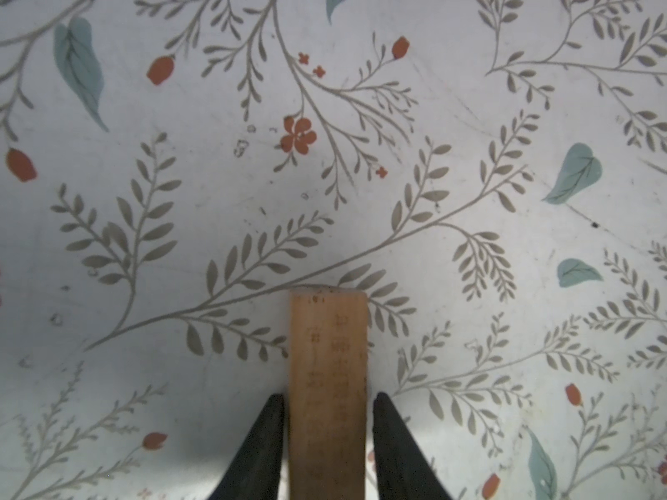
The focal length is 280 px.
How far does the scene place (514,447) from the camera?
113mm

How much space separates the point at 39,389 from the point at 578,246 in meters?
0.196

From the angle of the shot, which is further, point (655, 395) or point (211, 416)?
point (655, 395)

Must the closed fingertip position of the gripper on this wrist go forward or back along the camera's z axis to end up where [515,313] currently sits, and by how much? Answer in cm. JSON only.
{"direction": "forward", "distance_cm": 1.7}

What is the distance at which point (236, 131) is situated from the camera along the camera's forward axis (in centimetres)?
9.2

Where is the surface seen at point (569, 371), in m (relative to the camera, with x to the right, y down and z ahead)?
(0.097, 0.046, 0.118)

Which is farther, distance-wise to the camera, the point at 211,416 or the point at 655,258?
the point at 655,258

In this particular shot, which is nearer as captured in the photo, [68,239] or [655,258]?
[68,239]

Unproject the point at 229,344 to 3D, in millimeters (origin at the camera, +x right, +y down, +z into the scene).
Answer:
(-35, 29, 92)

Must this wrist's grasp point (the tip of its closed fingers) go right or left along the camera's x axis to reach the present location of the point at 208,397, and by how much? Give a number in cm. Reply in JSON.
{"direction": "left", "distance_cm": 3.9}

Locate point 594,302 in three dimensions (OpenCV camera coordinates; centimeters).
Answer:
(10.9, 2.0, 12.0)

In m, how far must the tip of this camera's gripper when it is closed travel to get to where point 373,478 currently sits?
0.032

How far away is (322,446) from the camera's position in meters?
0.081

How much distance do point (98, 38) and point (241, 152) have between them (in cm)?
5.2

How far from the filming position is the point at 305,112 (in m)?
0.097

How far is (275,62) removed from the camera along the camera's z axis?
0.095 metres

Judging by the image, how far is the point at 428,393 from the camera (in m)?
0.106

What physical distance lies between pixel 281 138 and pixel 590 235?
13.0 centimetres

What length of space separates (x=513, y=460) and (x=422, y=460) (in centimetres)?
7.5

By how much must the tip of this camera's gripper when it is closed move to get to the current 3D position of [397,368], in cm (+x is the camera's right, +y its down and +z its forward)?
(2.6, -0.9, 0.8)

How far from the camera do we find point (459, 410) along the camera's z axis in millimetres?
109

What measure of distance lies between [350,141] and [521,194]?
0.071 meters

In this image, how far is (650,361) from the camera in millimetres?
126

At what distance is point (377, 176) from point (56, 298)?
10.8cm

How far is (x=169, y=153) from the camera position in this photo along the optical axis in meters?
0.089
